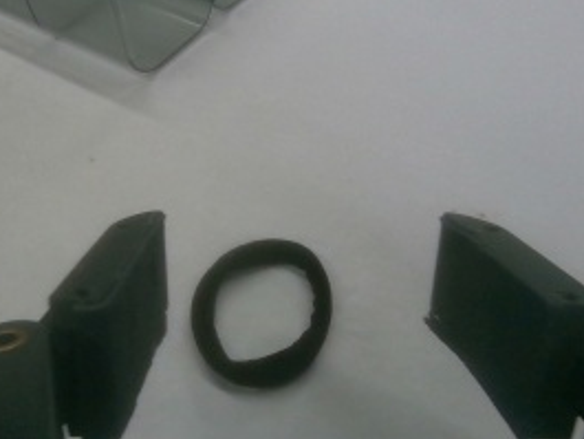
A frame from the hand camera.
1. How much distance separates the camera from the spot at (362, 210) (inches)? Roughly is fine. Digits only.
7
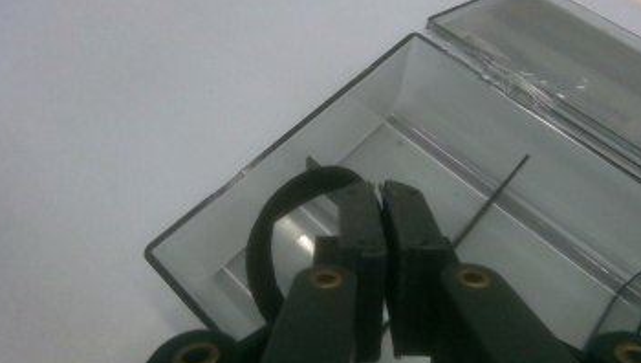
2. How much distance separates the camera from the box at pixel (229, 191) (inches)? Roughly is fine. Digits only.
5
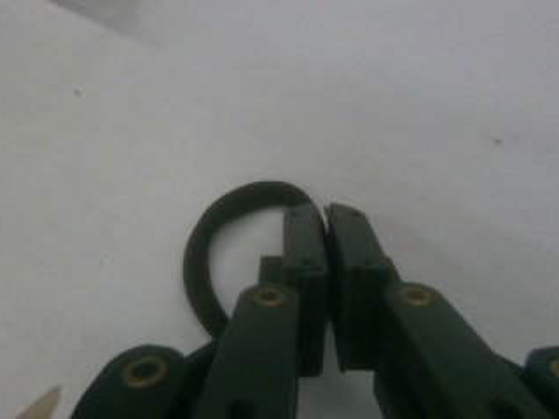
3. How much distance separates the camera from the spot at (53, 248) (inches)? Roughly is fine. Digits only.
5
